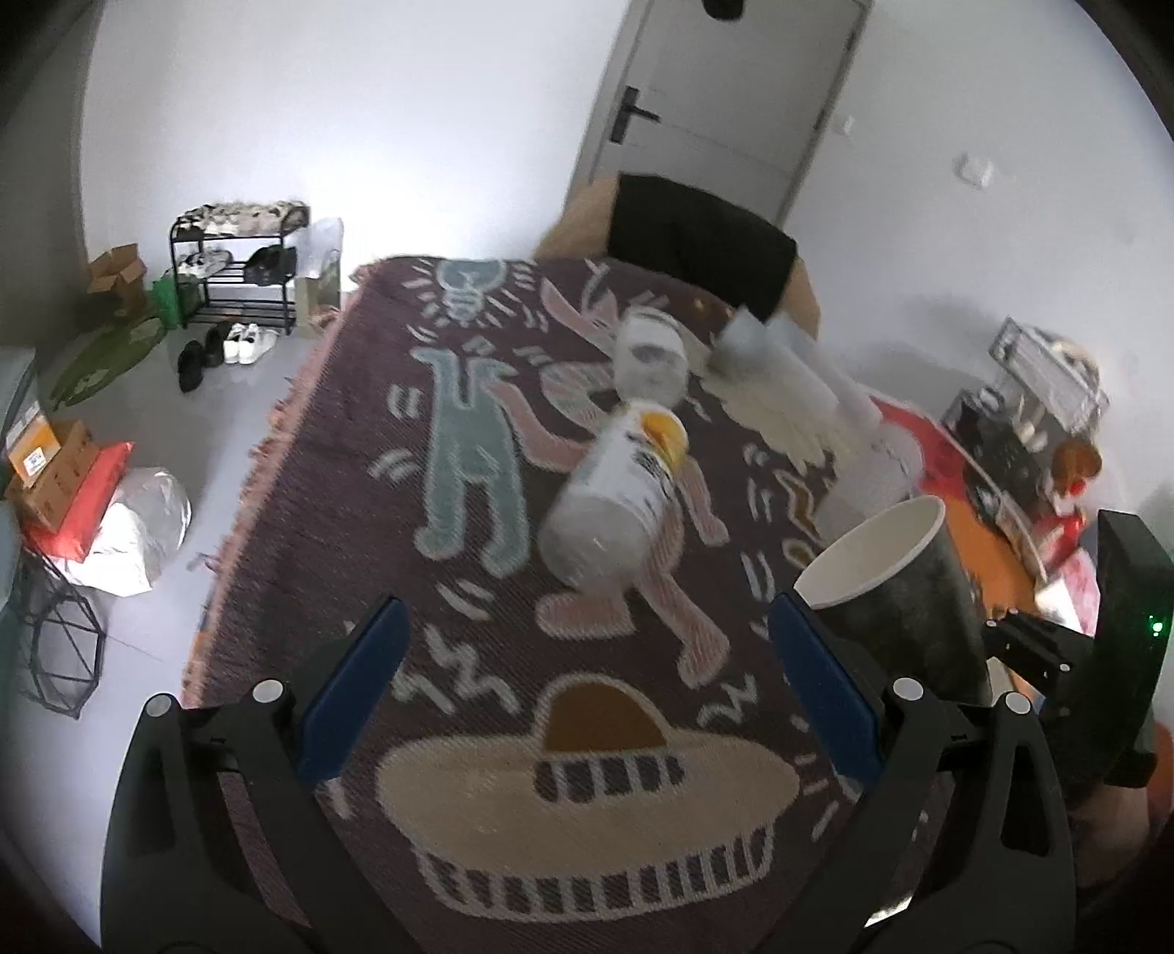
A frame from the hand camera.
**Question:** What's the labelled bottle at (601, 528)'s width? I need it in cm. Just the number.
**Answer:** 5.9

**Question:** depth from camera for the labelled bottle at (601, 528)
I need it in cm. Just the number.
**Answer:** 23.7

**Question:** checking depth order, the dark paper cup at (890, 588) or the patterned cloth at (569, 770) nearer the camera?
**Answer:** dark paper cup

